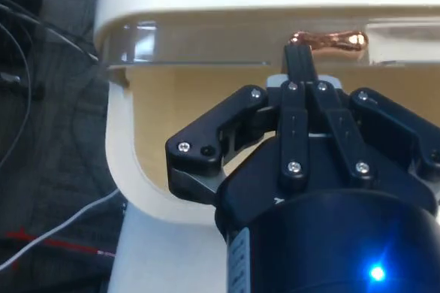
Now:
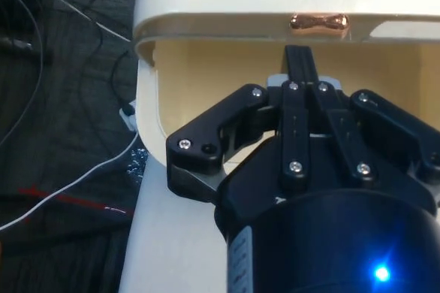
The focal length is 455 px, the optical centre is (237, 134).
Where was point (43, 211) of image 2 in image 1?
[31, 256]
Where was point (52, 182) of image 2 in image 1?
[41, 224]
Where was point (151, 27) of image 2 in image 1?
[115, 32]
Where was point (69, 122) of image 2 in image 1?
[60, 160]
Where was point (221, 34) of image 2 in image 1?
[204, 37]
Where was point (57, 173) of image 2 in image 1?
[46, 214]
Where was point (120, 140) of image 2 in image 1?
hidden
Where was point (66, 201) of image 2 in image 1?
[56, 245]
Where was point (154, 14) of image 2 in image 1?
[117, 13]
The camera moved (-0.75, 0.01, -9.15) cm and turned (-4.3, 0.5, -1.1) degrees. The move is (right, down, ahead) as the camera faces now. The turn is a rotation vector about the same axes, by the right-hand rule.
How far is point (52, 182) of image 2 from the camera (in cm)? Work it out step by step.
Same point in image 1: (41, 224)
Lens distortion: small
With the camera's turn undone = (41, 224) rotated by (4.3, -0.5, 1.1) degrees = (37, 185)
Disparity in x = 37 - 52 = -15 px
Pixels from centre = 37 - 237 = -200 px
Depth = (focal length × move right - pixels from centre × move ahead) / disparity = (455 × (-0.75) - (-200) × (-9.15)) / (-15) = (-341.25 - 1830) / (-15) = -2171.25 / (-15) = 144.8 cm
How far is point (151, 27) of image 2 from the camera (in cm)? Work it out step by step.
Same point in image 1: (115, 32)
Lens distortion: small
With the camera's turn undone = (115, 32) rotated by (4.3, -0.5, 1.1) degrees = (111, -7)
Disparity in x = 111 - 151 = -40 px
Pixels from centre = 111 - 237 = -126 px
Depth = (focal length × move right - pixels from centre × move ahead) / disparity = (455 × (-0.75) - (-126) × (-9.15)) / (-40) = (-341.25 - 1152.9) / (-40) = -1494.15 / (-40) = 37.4 cm
